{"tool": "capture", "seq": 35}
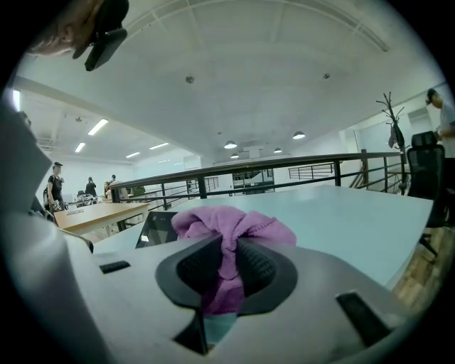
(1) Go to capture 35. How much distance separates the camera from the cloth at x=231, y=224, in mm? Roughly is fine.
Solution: 98 millimetres
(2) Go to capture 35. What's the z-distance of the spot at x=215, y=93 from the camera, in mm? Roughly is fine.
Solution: 2672 millimetres
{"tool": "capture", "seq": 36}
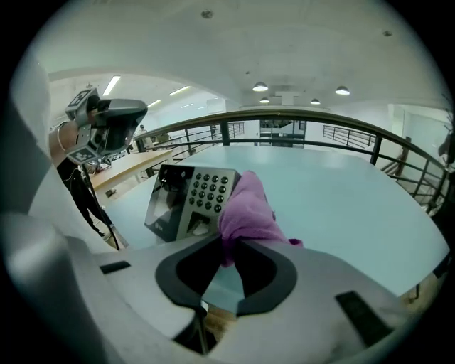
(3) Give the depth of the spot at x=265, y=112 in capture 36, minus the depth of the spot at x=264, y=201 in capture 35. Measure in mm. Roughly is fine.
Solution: 91 millimetres
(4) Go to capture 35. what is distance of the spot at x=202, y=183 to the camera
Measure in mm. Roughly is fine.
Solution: 973 millimetres
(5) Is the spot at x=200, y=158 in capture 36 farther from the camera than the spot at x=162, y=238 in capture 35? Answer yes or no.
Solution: yes
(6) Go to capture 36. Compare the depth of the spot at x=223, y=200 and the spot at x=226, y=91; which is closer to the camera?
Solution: the spot at x=223, y=200
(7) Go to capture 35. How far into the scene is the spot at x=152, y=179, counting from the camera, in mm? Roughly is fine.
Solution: 1054 millimetres
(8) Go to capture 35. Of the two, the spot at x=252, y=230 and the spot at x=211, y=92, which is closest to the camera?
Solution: the spot at x=252, y=230
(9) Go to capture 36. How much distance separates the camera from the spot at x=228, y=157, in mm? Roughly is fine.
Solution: 557 millimetres
